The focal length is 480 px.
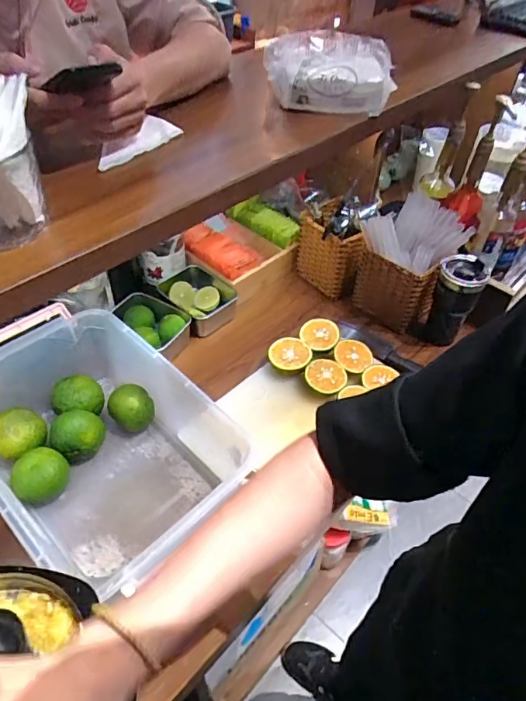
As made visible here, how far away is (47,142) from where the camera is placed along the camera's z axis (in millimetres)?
680

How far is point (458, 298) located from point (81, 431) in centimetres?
61.7

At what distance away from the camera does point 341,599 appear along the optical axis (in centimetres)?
128.8

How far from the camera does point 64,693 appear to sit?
24.8 centimetres

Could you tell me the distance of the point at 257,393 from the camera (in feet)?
2.520

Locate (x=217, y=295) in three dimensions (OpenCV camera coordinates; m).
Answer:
(-0.086, -0.105, 0.901)

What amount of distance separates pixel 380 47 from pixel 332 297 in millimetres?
417

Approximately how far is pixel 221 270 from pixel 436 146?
721 mm

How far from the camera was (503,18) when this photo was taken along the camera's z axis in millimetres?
1111

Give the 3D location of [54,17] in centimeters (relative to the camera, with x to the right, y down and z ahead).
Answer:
(-29.7, -47.5, 68.1)

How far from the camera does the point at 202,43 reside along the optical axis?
2.487 ft

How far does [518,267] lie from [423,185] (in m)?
0.335

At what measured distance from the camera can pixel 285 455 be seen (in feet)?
1.193

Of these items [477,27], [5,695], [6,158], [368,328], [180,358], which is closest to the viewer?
[5,695]

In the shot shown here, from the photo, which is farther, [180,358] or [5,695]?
[180,358]

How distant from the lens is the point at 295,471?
0.349 m

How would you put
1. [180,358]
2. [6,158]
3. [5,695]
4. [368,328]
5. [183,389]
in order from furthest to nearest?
[368,328] → [180,358] → [183,389] → [6,158] → [5,695]

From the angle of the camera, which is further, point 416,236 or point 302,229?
point 302,229

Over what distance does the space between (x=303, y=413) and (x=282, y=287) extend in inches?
11.69

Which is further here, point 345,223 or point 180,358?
point 345,223

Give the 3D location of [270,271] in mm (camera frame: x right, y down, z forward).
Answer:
(15, -155, 941)

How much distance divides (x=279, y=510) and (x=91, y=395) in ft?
1.506

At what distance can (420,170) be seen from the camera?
1.293m
